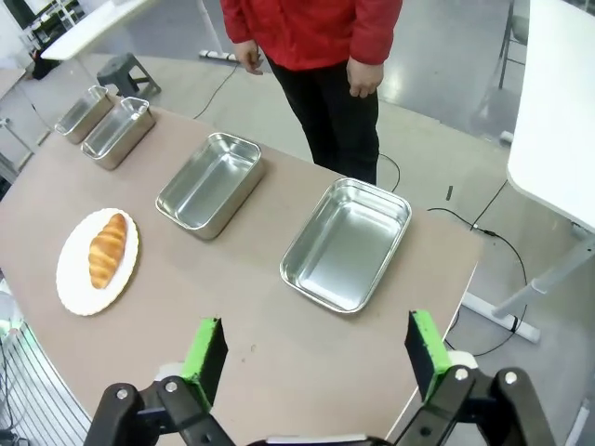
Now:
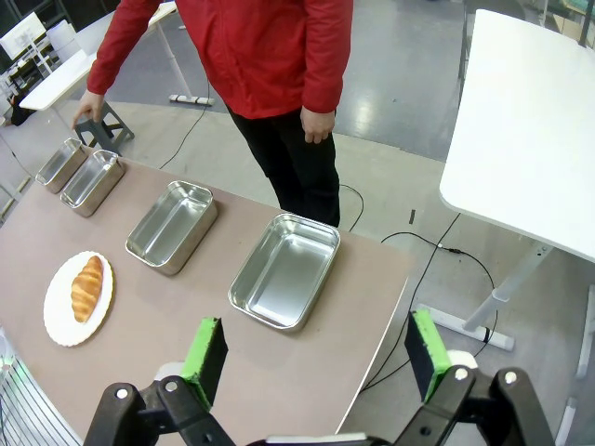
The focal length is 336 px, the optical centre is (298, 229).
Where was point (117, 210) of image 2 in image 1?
[146, 163]
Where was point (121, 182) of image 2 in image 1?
[151, 133]
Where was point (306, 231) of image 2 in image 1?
[368, 200]
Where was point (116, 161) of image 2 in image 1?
[147, 109]
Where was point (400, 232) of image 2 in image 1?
[436, 208]
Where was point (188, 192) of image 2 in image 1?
[229, 147]
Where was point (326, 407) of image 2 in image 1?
[382, 403]
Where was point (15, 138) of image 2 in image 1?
[35, 92]
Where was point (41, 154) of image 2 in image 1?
[62, 107]
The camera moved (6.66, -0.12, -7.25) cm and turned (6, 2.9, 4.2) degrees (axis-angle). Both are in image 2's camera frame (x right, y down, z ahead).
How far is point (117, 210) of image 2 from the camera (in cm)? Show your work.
In image 1: (146, 163)
Lens distortion: too large to triangulate
Estimated depth ≈ 73.9 cm
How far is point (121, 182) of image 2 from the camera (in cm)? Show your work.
In image 1: (151, 133)
Lens distortion: too large to triangulate
Estimated depth ≈ 79.1 cm
